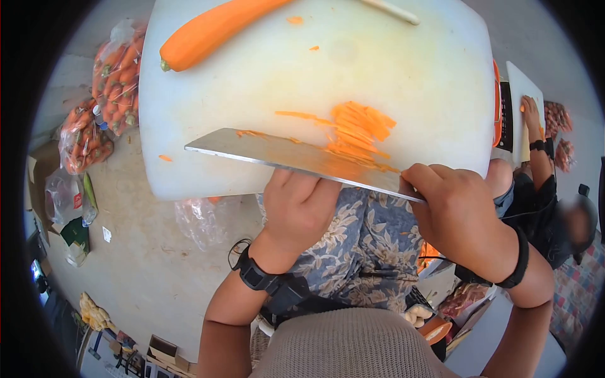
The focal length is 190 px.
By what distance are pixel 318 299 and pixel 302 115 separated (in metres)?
0.282

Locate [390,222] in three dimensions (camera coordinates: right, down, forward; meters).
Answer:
(0.118, 0.038, 0.310)

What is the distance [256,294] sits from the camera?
0.239 metres

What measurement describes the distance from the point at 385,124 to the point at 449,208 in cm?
12.4

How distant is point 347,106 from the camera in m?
0.183

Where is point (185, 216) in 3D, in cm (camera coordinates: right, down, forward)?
(-34.4, 4.3, 40.9)

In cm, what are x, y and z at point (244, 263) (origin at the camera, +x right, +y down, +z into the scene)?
(-9.5, 8.0, 22.3)

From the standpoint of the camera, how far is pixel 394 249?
31.9 cm

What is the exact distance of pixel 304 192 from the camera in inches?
6.46

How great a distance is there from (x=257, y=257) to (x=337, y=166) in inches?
5.69

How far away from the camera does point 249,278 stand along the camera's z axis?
220 millimetres

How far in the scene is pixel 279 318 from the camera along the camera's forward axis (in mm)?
327

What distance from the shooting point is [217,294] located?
0.241 m

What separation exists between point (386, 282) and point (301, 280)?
0.184 metres

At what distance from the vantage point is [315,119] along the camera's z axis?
0.189 m

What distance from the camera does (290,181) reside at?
16.5 centimetres
